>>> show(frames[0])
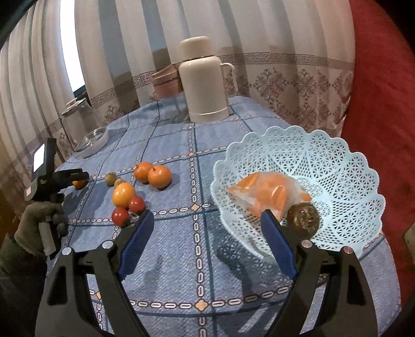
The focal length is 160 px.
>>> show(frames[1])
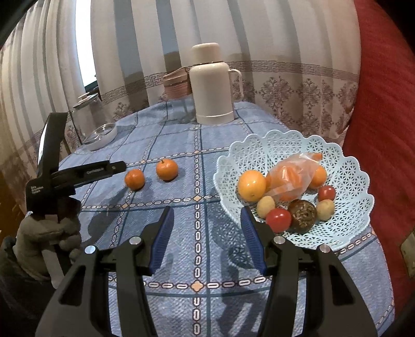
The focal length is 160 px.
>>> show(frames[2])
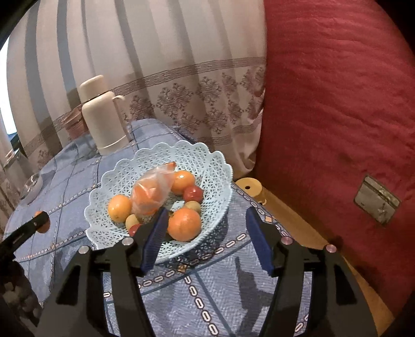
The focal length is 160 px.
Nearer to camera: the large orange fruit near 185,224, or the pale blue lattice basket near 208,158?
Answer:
The nearer one is the large orange fruit.
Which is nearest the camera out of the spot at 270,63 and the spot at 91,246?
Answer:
It's the spot at 91,246.
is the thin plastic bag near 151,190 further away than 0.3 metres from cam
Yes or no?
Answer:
No.
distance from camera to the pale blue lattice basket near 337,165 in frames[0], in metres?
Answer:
The pale blue lattice basket near 337,165 in frames[0] sits about 0.180 metres away.
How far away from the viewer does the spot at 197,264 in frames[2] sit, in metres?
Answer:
0.156 metres, roughly.
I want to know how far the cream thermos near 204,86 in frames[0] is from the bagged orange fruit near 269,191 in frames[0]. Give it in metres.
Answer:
Just about 0.336 metres.
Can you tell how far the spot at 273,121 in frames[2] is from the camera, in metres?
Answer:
Estimated at 0.909 metres.
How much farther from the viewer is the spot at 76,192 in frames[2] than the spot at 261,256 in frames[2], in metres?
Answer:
My estimate is 0.221 metres.
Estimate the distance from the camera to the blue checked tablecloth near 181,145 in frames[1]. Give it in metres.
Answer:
Approximately 0.371 metres.
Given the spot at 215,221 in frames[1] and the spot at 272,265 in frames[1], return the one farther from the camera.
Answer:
The farther one is the spot at 215,221 in frames[1].
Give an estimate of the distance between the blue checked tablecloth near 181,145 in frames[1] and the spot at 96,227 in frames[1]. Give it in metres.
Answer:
~0.258 metres
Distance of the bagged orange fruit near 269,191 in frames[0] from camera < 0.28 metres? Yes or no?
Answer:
Yes.
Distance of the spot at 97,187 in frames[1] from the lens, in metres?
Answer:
Roughly 0.298 metres.
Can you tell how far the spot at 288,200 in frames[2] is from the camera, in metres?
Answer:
It's 0.954 metres away.
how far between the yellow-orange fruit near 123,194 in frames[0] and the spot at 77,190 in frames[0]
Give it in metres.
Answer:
Approximately 0.212 metres.
